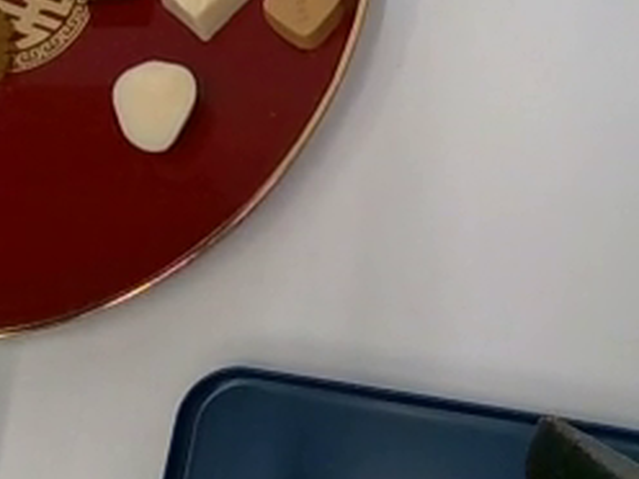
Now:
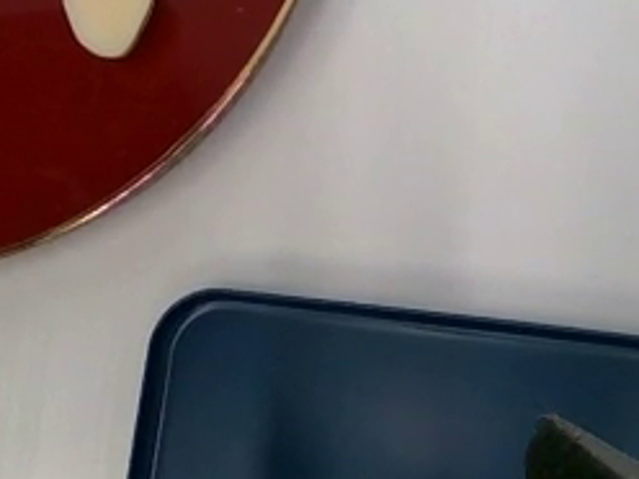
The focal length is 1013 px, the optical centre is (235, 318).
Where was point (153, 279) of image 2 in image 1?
[182, 355]
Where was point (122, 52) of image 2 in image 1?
[164, 148]
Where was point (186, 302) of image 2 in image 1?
[212, 378]
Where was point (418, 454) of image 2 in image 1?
out of view
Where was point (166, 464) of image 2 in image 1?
out of view
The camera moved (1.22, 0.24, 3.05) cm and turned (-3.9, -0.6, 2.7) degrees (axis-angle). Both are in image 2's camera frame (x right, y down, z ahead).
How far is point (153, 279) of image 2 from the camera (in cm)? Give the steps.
Same point in image 1: (182, 355)
Lens distortion: small
With the camera's turn undone = (182, 355) rotated by (3.9, 0.6, -2.7) degrees = (193, 288)
Shift in x = 193 − 153 = 40 px
Pixels from centre = 193 − 235 = -42 px
Depth = (focal length × move right − pixels from centre × move ahead) / shift = (1013 × 1.22 − (-42) × 3.05) / 40 = (1235.86 − (-128.1)) / 40 = 1363.96 / 40 = 34.1 cm
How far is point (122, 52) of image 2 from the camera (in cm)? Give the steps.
Same point in image 1: (164, 148)
Lens distortion: small
With the camera's turn undone = (164, 148) rotated by (3.9, 0.6, -2.7) degrees = (164, 80)
Shift in x = 164 − 122 = 42 px
Pixels from centre = 164 − 235 = -71 px
Depth = (focal length × move right − pixels from centre × move ahead) / shift = (1013 × 1.22 − (-71) × 3.05) / 42 = (1235.86 − (-216.55)) / 42 = 1452.41 / 42 = 34.6 cm
